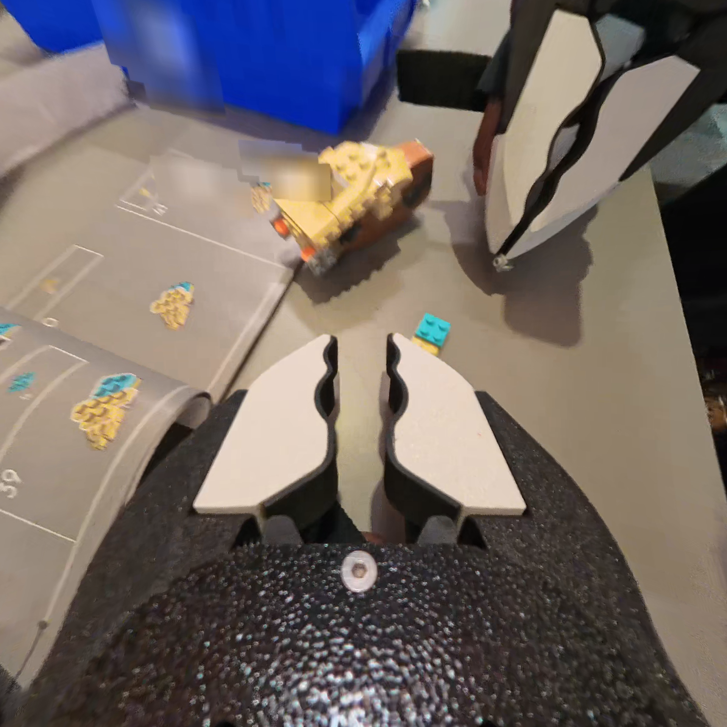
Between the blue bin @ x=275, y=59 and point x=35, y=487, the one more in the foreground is point x=35, y=487.
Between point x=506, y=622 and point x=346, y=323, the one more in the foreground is point x=506, y=622.
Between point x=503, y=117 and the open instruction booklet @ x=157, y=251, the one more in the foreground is point x=503, y=117.
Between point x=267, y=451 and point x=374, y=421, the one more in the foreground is point x=267, y=451.
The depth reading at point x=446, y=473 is 6.9 cm.
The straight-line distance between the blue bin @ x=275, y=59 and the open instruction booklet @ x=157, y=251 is 15.2 cm.
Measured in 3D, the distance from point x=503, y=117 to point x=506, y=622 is 18.2 cm.
